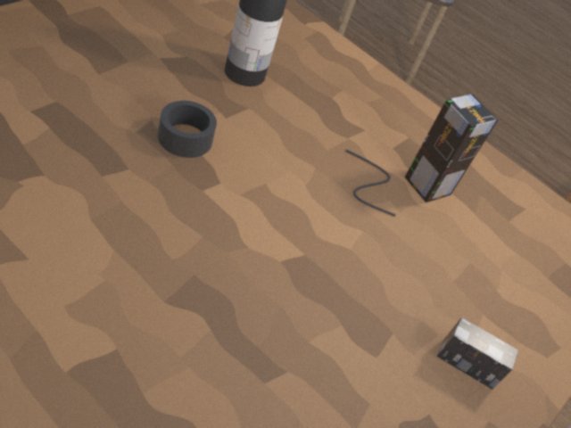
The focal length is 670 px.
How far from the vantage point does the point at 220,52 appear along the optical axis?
4.704ft

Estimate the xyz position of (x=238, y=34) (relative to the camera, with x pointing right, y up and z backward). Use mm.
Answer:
(-91, 350, -1303)

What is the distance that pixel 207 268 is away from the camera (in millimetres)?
1047

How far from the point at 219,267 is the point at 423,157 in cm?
45.4

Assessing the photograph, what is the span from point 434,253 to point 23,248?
685 millimetres

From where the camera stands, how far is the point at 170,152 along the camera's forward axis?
3.913 feet

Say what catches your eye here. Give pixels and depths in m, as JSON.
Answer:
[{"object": "box", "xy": [450, 147], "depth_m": 1.188}]

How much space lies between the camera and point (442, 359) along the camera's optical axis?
104.1 centimetres

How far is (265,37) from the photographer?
129.5 cm

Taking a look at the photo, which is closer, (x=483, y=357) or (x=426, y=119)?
(x=483, y=357)

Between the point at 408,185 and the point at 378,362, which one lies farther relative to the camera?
the point at 408,185

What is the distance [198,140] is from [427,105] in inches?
22.87

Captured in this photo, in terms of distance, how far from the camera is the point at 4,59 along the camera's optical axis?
125.0 cm

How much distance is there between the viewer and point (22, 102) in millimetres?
1186

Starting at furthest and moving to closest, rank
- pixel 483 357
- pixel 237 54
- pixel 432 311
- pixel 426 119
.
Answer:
pixel 426 119 → pixel 237 54 → pixel 432 311 → pixel 483 357

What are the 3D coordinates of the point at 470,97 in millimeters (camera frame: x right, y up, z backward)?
(330, 207, -1193)

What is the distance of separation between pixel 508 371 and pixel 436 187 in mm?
386

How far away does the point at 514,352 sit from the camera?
100.5 cm
